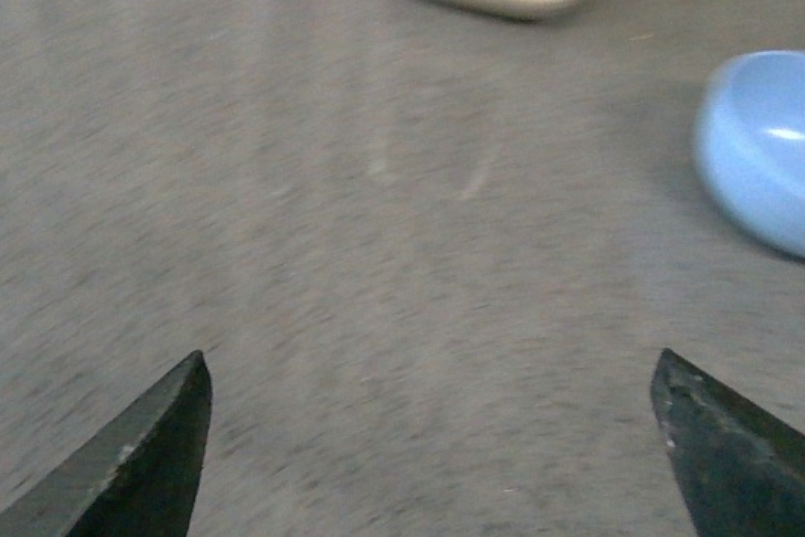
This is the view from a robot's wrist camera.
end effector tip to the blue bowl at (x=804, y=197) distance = 27.4 cm.
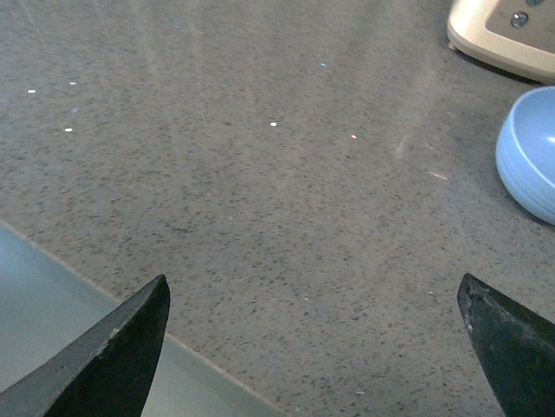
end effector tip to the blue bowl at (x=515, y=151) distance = 24.2 cm.
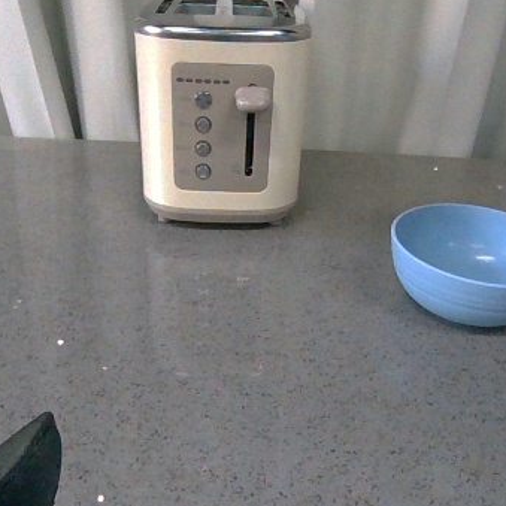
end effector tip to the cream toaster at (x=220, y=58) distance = 44.5 cm.
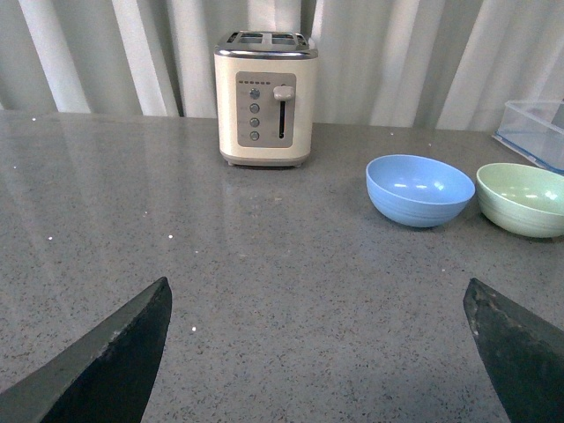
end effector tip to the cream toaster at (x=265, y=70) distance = 44.4 cm.
